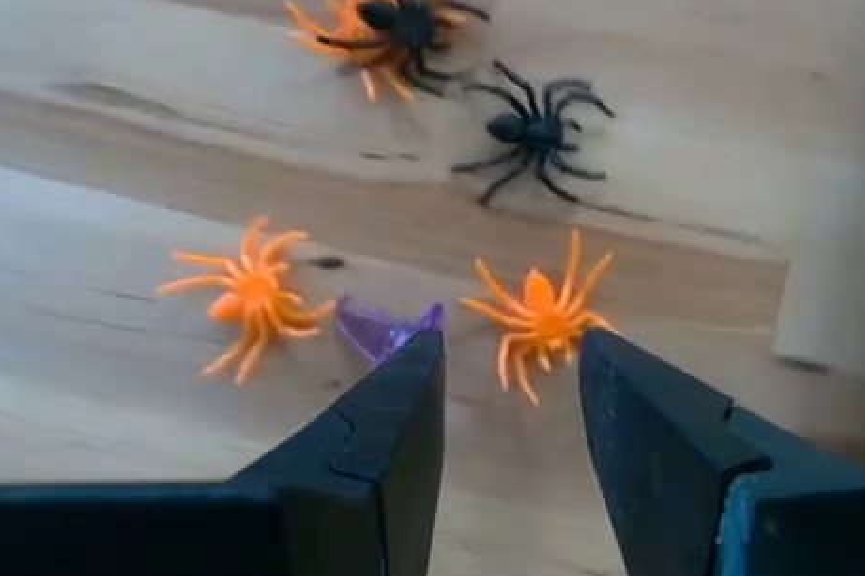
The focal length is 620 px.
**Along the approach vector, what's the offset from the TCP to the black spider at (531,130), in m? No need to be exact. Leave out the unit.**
0.03

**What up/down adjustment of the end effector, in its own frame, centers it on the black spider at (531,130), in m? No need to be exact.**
up by 0.03

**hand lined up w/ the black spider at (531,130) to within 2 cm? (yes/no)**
No

